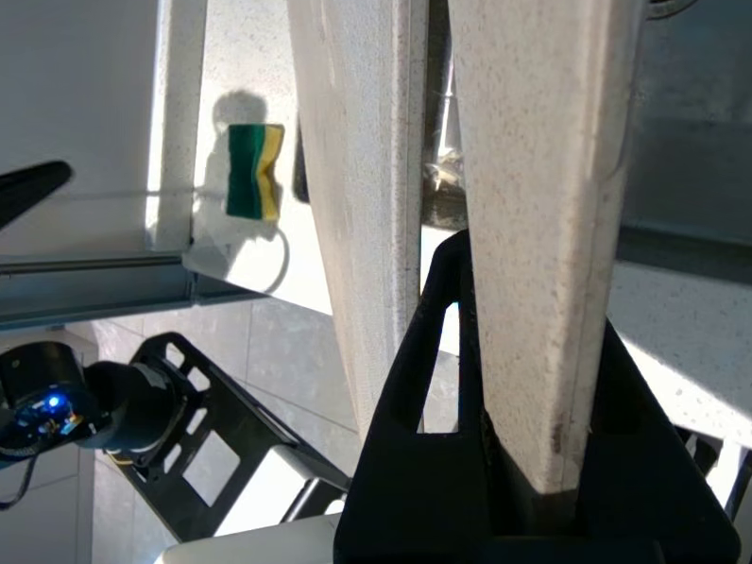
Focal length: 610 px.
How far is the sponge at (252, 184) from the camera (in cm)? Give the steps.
Actual span: about 9.6 cm
Edge pixels: (251, 218), (255, 124)
Span in the image = sqrt((255 - 251)^2 + (218 - 124)^2) = 94 px
Distance from the camera = focal length * actual span / span in the image = 610 * 9.6 / 94 = 62.3 cm
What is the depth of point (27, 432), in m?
0.514
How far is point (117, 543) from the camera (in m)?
2.528
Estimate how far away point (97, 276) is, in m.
0.670
